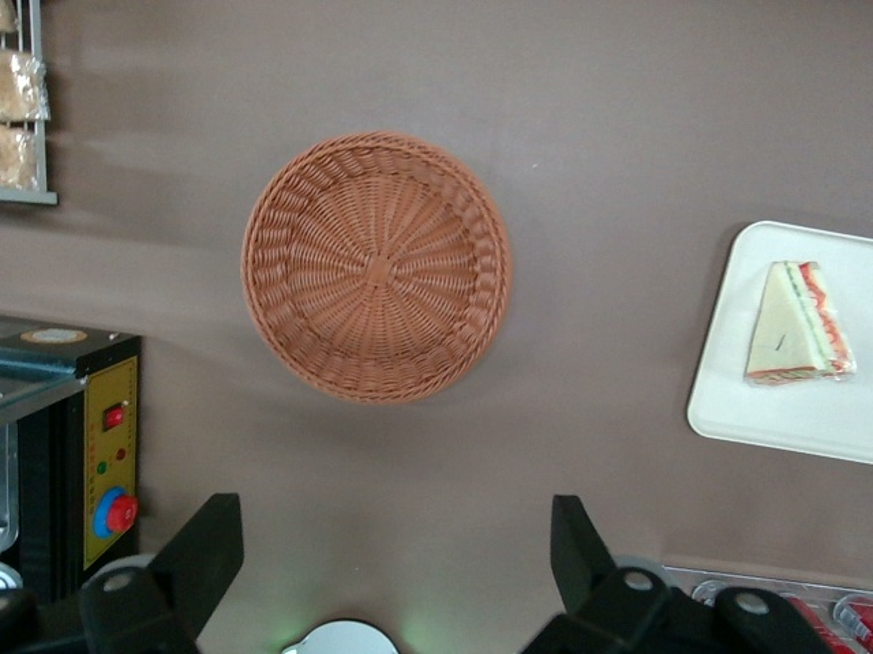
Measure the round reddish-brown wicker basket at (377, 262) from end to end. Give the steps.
Physical size ≈ 29.1 cm
Opposite edges: (376, 132), (376, 402)
Apparent size = 402 − 132 = 270 px
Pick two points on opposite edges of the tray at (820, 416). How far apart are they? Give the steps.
Physical size ≈ 26.6 cm
Opposite edges: (778, 447), (813, 229)
Apparent size = √((813 − 778)² + (447 − 229)²) = 221 px
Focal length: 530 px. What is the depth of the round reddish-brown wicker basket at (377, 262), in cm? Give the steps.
Distance = focal length × physical size ÷ apparent size = 530 × 29.1 ÷ 270 = 57.1 cm
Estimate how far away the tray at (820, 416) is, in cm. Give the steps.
Distance = focal length × physical size ÷ apparent size = 530 × 26.6 ÷ 221 = 63.8 cm
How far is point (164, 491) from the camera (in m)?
0.69
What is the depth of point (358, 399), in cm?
59.8
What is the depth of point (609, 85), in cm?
57.8
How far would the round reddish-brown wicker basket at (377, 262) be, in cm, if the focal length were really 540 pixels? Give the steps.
Distance = focal length × physical size ÷ apparent size = 540 × 29.1 ÷ 270 = 58.2 cm
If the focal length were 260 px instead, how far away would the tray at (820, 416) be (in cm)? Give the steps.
Distance = focal length × physical size ÷ apparent size = 260 × 26.6 ÷ 221 = 31.3 cm
